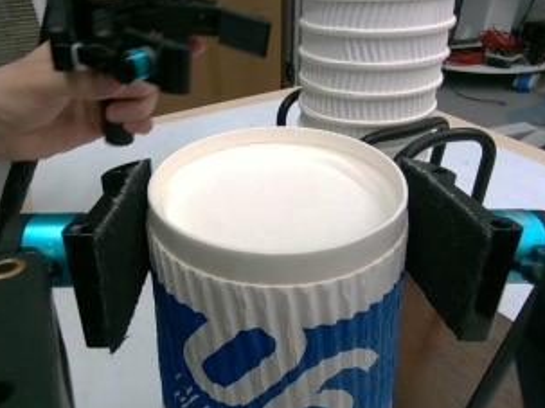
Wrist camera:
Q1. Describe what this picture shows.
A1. Two black gripper jaws are on either side of a ribbed white and blue cup on a table, with a stack of white items behind it and a hand holding a black device on the left.

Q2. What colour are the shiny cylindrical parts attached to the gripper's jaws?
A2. Bright blue

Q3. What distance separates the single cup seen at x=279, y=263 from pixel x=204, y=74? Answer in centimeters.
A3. 195.0 cm

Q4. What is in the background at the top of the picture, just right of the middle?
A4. It is a stack of white ribbed cups.

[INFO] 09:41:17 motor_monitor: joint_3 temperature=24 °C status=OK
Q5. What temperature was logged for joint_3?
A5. 24 °C

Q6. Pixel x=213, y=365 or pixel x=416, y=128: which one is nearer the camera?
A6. pixel x=213, y=365

